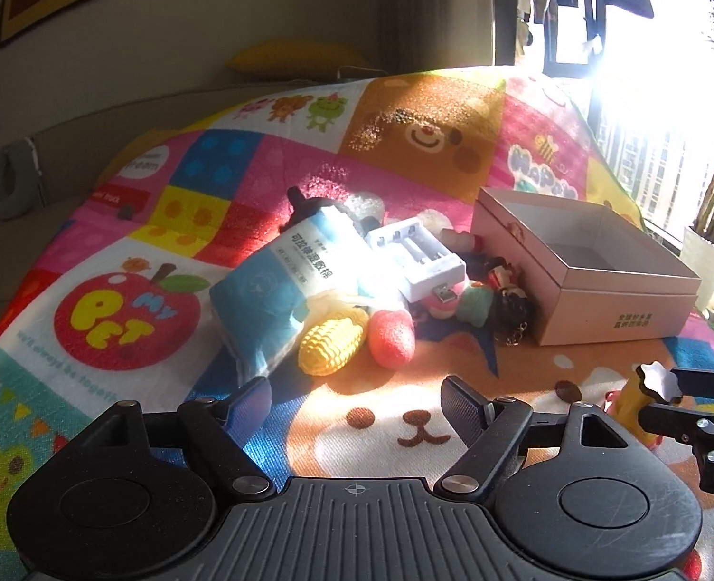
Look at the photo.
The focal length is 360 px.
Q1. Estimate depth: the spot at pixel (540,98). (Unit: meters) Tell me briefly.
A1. The depth of the spot at pixel (540,98) is 0.450 m.

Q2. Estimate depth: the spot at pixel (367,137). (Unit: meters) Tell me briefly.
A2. The depth of the spot at pixel (367,137) is 0.413 m.

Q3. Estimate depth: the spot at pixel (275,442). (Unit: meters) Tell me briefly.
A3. The depth of the spot at pixel (275,442) is 0.177 m.

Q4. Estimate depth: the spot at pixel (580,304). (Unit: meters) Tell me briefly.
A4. The depth of the spot at pixel (580,304) is 0.228 m.

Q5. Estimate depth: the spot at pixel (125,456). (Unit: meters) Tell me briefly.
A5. The depth of the spot at pixel (125,456) is 0.060 m.

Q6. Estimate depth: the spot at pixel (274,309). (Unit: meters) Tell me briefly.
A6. The depth of the spot at pixel (274,309) is 0.209 m.

